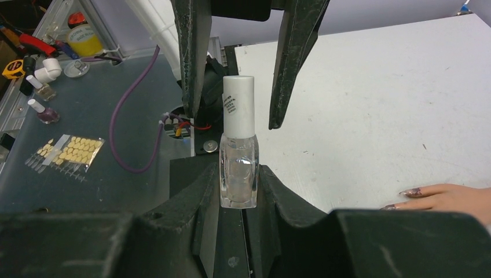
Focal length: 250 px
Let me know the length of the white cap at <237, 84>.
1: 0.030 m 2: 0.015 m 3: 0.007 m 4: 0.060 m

1: 0.030 m

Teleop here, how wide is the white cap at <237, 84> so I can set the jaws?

0.015 m

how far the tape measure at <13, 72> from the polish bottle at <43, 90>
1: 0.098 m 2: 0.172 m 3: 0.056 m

2: 0.172 m

